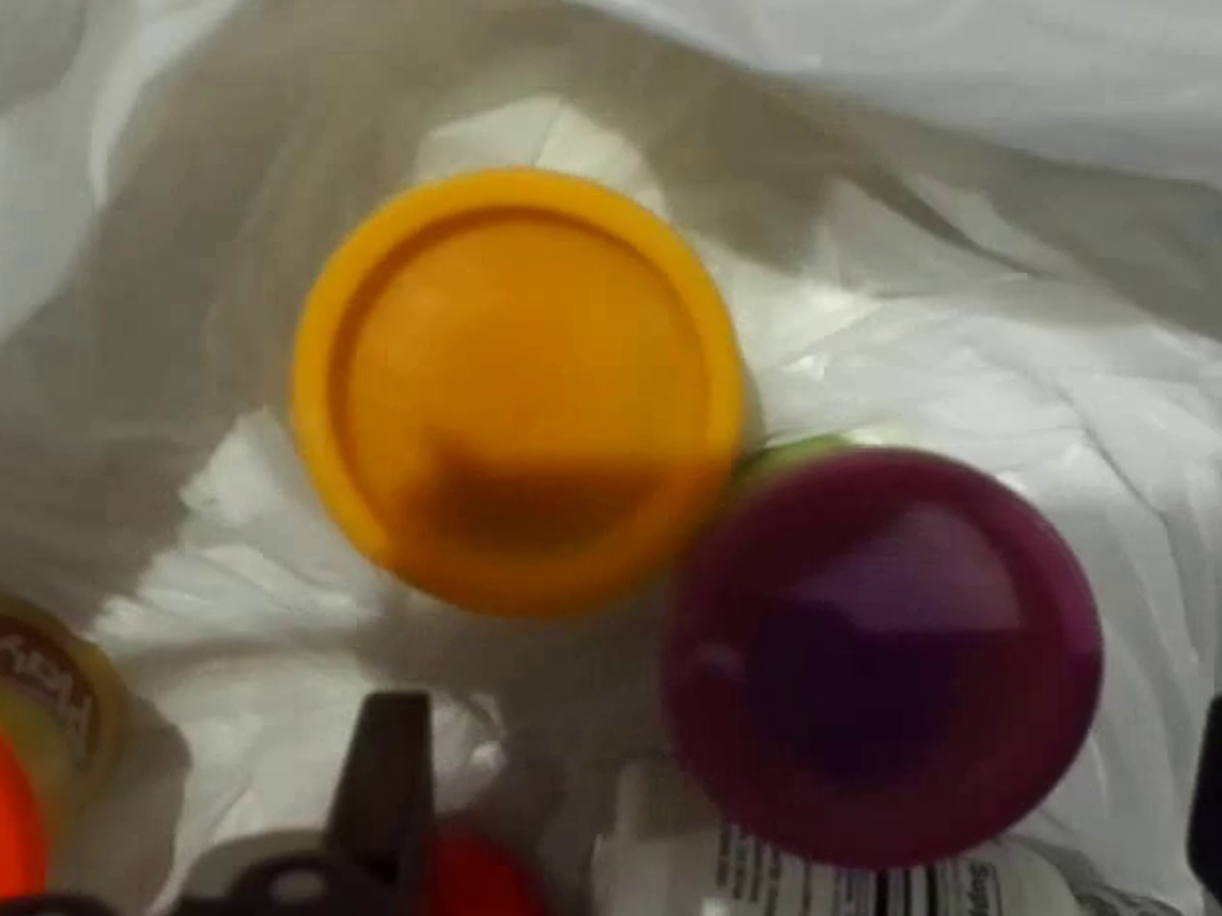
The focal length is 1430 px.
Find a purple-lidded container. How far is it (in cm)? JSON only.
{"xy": [878, 677], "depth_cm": 16.8}
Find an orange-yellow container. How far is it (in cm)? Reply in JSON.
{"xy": [513, 355], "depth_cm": 16.0}
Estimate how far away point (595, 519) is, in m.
0.161
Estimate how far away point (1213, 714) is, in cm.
15.7
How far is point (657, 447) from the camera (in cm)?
16.0
